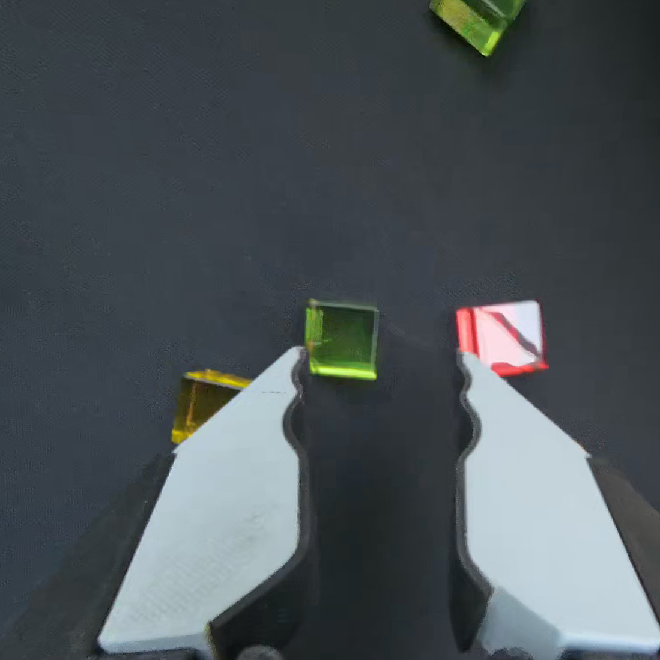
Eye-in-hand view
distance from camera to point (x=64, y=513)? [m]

Around 0.197 meters.

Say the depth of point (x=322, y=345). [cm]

Around 18.2 centimeters.

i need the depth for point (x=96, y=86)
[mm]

Around 194 millimeters.

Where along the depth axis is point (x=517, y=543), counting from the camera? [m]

Around 0.068 meters.

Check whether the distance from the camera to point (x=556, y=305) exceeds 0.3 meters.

No.

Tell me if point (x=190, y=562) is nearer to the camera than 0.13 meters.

Yes.

